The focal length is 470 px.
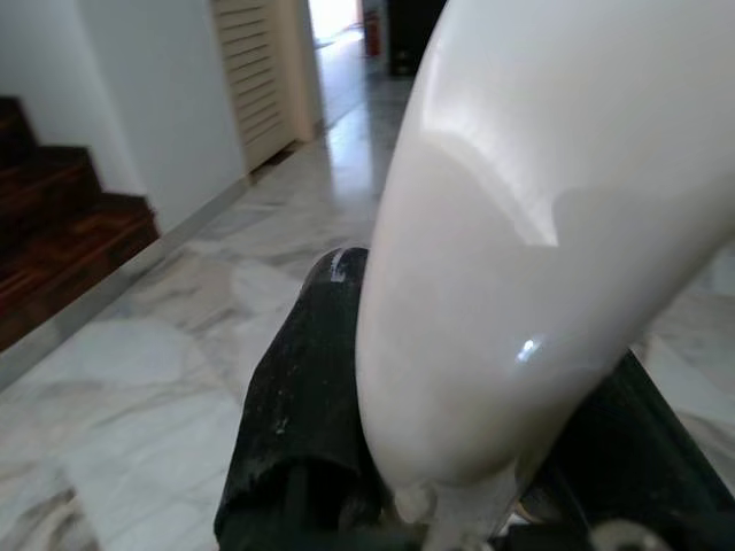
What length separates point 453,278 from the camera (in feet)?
0.207

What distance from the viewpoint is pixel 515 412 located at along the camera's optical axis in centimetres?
6.5

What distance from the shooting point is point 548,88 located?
0.181ft

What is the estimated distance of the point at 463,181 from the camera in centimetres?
6.1

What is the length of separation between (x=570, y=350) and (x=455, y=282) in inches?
0.67

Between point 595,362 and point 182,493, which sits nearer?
point 595,362

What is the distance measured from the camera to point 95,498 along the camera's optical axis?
0.909m

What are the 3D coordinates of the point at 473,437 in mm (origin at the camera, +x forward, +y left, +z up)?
(67, -15, -24)

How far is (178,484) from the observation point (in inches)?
35.94

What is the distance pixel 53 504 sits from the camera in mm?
909

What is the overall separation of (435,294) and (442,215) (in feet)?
0.036

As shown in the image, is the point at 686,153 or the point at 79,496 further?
the point at 79,496

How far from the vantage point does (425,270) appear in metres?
0.065

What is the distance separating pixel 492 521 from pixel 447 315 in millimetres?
37

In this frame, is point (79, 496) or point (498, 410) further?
point (79, 496)

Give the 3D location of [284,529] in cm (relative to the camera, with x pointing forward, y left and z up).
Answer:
(6.5, 1.2, -3.6)

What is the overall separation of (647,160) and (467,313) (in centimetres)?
2.8
